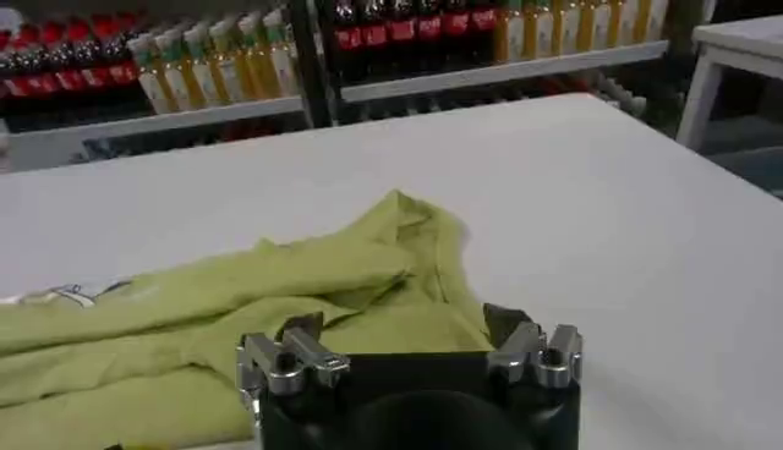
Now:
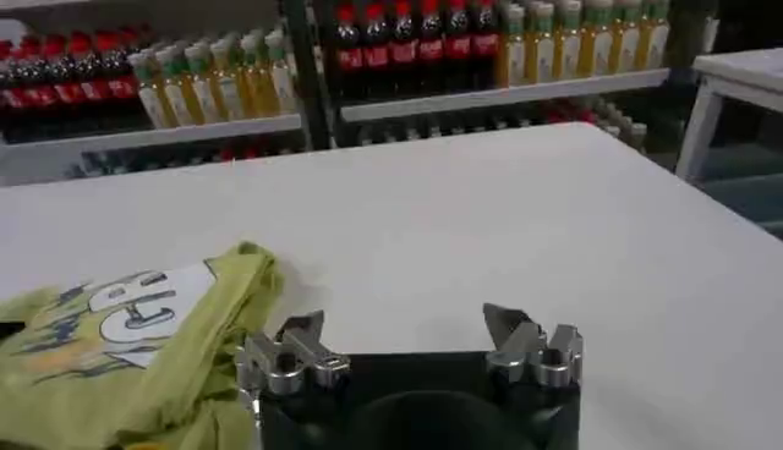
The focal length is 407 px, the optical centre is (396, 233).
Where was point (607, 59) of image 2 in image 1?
[606, 32]
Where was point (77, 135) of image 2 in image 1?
[80, 122]
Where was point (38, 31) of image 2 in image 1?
[34, 19]
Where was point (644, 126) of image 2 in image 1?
[643, 99]
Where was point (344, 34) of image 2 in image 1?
[342, 13]
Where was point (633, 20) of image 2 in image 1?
out of view
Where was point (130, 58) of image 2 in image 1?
[129, 43]
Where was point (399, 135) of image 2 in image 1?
[399, 113]
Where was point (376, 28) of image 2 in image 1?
[374, 7]
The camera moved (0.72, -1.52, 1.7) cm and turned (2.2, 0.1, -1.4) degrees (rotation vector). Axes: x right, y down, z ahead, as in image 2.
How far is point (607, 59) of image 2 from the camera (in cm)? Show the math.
Same point in image 1: (606, 32)
Lens distortion: small
With the camera's turn undone = (606, 32) rotated by (-2.2, -0.1, 1.4) degrees = (606, 56)
Parallax in y = 56 - 59 = -3 px, too small to triangulate
Estimated depth: about 108.1 cm
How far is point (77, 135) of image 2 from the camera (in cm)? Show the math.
Same point in image 1: (80, 122)
Lens distortion: small
With the camera's turn undone = (80, 122) rotated by (-2.2, -0.1, 1.4) degrees = (85, 131)
Parallax in x = 85 - 77 = 8 px, too small to triangulate
Estimated depth: about 112.3 cm
